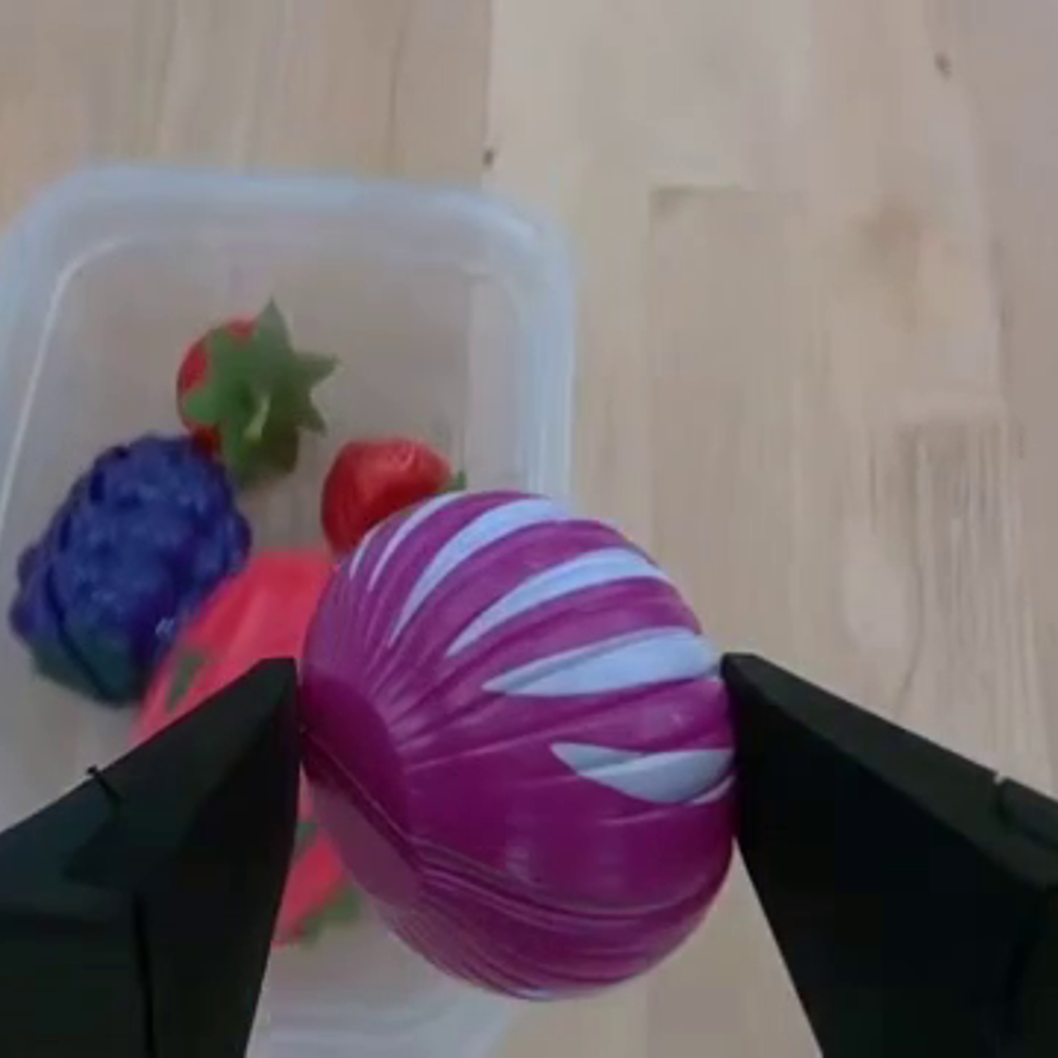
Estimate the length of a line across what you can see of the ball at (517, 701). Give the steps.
Actual size ~ 5.1 cm
Edges: (517, 492), (517, 994)
Size in pixels = 994 - 492 = 502 px
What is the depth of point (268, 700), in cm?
9.3
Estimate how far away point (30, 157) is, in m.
0.270
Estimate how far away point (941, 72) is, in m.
0.278
